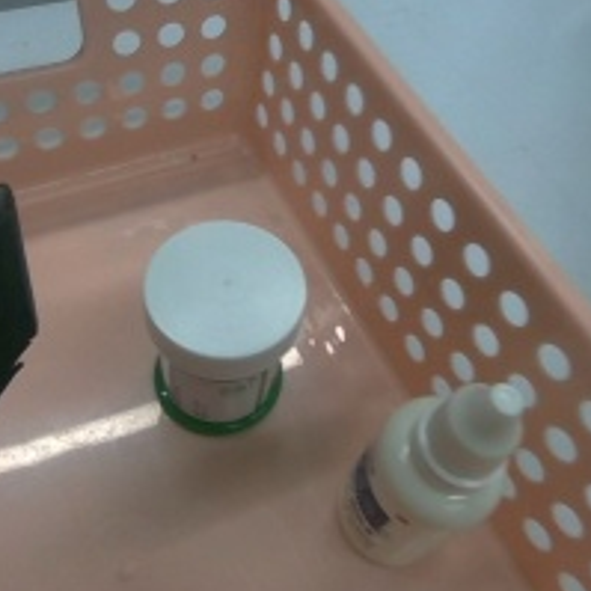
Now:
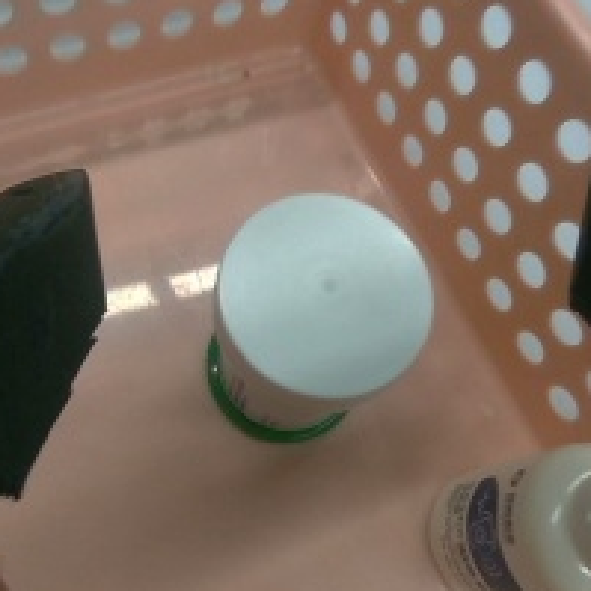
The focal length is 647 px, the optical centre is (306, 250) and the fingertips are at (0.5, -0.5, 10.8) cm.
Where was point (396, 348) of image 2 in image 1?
[276, 322]
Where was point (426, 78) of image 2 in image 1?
[319, 145]
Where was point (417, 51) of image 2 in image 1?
[312, 126]
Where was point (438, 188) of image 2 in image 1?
[338, 229]
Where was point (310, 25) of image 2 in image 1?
[242, 117]
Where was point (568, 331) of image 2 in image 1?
[433, 325]
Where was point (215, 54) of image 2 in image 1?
[167, 142]
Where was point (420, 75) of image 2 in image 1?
[316, 143]
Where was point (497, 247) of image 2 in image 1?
[381, 268]
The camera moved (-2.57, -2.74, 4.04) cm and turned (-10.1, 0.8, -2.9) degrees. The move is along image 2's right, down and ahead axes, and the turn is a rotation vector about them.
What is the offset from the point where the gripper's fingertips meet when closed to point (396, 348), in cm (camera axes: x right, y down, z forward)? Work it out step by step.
In image 1: (276, 322)
Lens distortion: small
Without the rotation = (276, 322) rotated by (10.1, -0.8, 2.9) degrees = (266, 206)
Disparity in y = 206 - 348 = -142 px
Pixels from centre = 206 - 250 = -44 px
Depth = (focal length * move down - pixels from centre * move ahead) / disparity = (647 * (-2.74) - (-44) * 4.04) / (-142) = (-1772.78 - (-177.76)) / (-142) = -1595.02 / (-142) = 11.2 cm
Right of the camera = (x - centre x) * depth / focal length = (396 - 306) * 11.2 / 647 = 1.6 cm
Down from the camera = (y - centre y) * depth / focal length = (348 - 250) * 11.2 / 647 = 1.7 cm
Offset = (right, down, depth) - fingertips = (1.6, 1.7, 11.2) - (0.5, -0.5, 10.8) = (1.1, 2.2, 0.4) cm
Between the fingers? no
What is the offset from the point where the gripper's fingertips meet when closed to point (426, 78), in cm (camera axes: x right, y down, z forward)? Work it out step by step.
In image 1: (319, 145)
Lens distortion: small
Without the rotation = (319, 145) rotated by (10.1, -0.8, 2.9) degrees = (319, 24)
Disparity in x = 319 - 426 = -107 px
Pixels from centre = 319 - 306 = 13 px
Depth = (focal length * move right - pixels from centre * move ahead) / disparity = (647 * (-2.57) - 13 * 4.04) / (-107) = (-1662.79 - 52.52) / (-107) = -1715.31 / (-107) = 16.0 cm
Right of the camera = (x - centre x) * depth / focal length = (426 - 306) * 16.0 / 647 = 3.0 cm
Down from the camera = (y - centre y) * depth / focal length = (78 - 250) * 16.0 / 647 = -4.3 cm
Offset = (right, down, depth) - fingertips = (3.0, -4.3, 16.0) - (0.5, -0.5, 10.8) = (2.5, -3.8, 5.2) cm
Between the fingers? no
